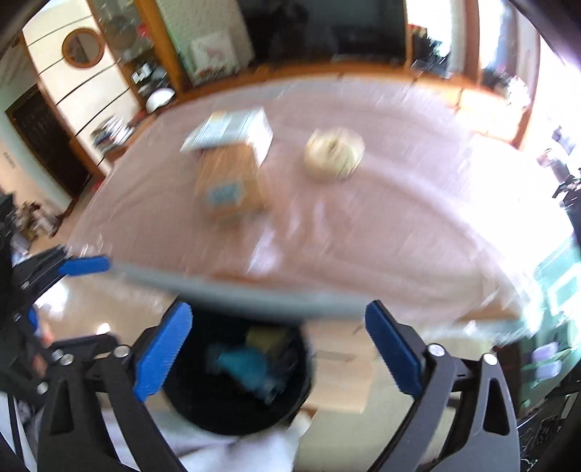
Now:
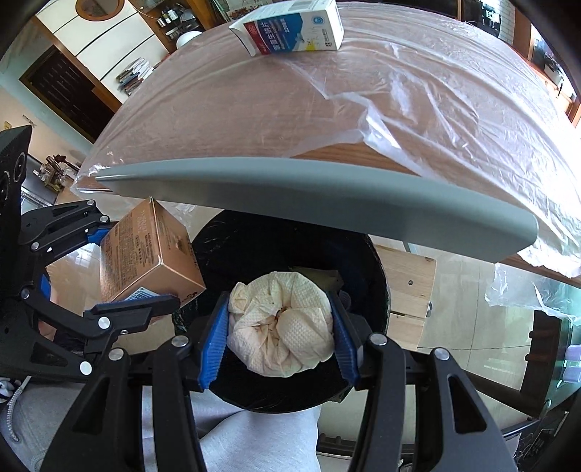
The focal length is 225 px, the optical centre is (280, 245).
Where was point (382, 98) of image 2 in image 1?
[278, 221]
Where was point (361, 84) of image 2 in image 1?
[270, 207]
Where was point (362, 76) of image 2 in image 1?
[270, 198]
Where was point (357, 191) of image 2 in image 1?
[242, 304]
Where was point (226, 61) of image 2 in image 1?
[181, 167]
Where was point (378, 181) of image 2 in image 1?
[251, 299]
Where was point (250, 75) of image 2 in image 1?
[197, 191]
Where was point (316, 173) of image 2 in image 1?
[222, 294]
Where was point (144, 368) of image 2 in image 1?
on the gripper
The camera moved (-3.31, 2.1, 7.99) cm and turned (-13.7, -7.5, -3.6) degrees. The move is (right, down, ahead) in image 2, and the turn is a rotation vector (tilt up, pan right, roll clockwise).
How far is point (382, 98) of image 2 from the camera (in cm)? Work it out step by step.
Same point in image 1: (278, 221)
Lens distortion: too large to triangulate
Depth ≈ 9.9 cm
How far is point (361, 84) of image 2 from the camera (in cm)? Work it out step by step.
Same point in image 1: (270, 207)
Lens distortion: too large to triangulate
Depth ≈ 10.8 cm
